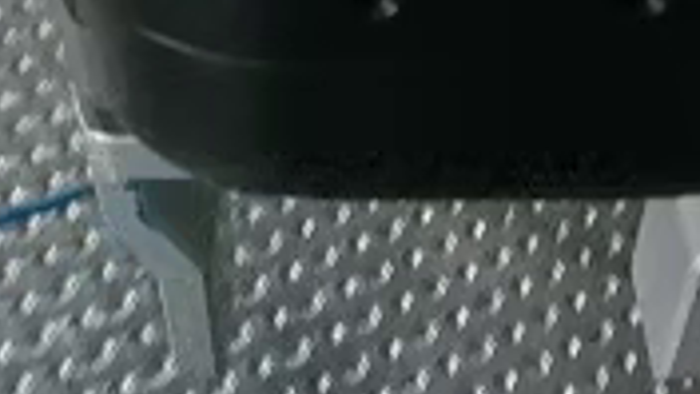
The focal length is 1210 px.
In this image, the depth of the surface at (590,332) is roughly 41.5 centimeters.
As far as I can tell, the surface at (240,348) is 39.1 centimeters from the camera.
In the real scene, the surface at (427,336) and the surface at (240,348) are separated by 6.3 centimeters, point to point.
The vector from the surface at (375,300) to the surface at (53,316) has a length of 10.7 centimeters.
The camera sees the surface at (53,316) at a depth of 38.8 centimeters.
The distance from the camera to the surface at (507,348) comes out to 40.4 centimeters.
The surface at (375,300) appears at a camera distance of 41.1 centimeters.
